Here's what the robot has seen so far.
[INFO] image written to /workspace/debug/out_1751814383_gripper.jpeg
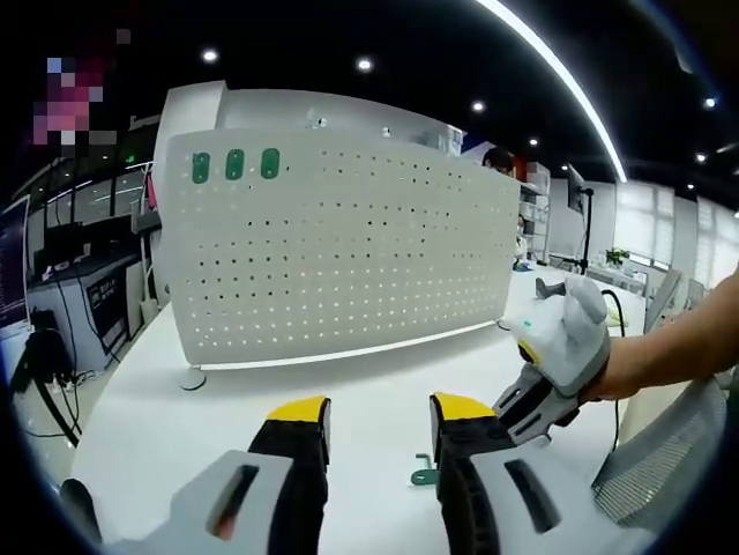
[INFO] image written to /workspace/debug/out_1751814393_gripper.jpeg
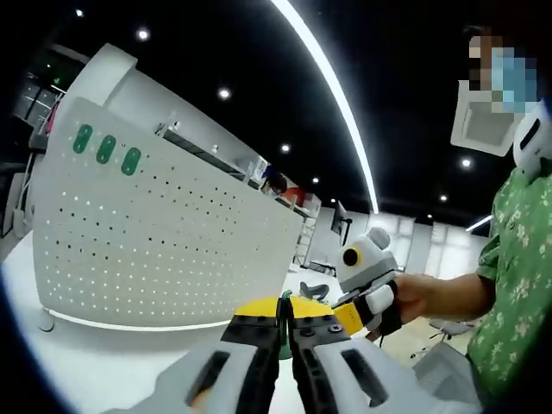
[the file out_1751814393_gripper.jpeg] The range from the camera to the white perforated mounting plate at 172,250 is 29.2 cm.
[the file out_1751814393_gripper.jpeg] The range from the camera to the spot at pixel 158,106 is 190.2 cm.
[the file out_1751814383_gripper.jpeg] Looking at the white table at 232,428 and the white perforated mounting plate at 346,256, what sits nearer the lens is the white table.
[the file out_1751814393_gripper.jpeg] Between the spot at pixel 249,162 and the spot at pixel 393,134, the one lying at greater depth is the spot at pixel 249,162.
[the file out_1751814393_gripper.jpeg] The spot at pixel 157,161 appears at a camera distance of 24.5 cm.
